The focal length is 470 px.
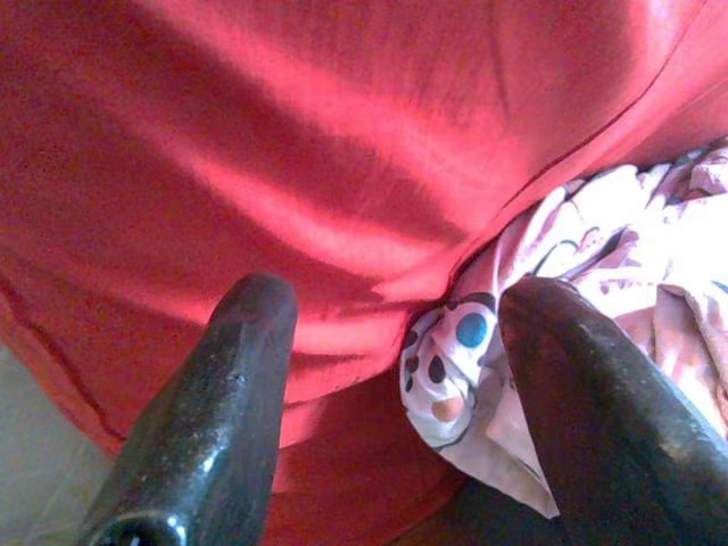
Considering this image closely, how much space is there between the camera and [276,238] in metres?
0.16

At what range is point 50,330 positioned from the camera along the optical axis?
0.19 meters

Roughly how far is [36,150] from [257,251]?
0.226ft

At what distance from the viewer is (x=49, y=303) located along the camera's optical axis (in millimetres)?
171

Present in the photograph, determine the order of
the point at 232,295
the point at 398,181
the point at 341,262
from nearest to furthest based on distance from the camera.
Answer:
1. the point at 232,295
2. the point at 398,181
3. the point at 341,262

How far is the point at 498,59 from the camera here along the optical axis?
0.456 feet

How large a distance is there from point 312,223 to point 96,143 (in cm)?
7.0

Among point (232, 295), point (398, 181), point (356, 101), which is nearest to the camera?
point (232, 295)

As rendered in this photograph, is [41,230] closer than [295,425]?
Yes

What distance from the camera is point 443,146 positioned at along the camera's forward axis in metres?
0.16

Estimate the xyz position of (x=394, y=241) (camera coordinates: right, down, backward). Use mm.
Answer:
(15, -13, -208)

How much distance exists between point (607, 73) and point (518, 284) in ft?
0.41

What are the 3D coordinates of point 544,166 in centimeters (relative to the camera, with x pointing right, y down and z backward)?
(10.1, -5.7, -24.8)

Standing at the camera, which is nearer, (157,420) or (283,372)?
(157,420)

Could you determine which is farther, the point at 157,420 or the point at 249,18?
the point at 249,18

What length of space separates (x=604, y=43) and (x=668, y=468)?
0.15m

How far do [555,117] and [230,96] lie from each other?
5.51 inches

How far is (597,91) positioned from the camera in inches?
7.07

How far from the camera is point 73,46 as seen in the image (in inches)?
3.61

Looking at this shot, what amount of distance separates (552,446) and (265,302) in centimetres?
5.8

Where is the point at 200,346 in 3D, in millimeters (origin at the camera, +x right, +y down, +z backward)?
(-25, 12, -70)

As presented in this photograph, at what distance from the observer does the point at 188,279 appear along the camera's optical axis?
16.4 centimetres

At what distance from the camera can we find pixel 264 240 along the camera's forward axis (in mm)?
156
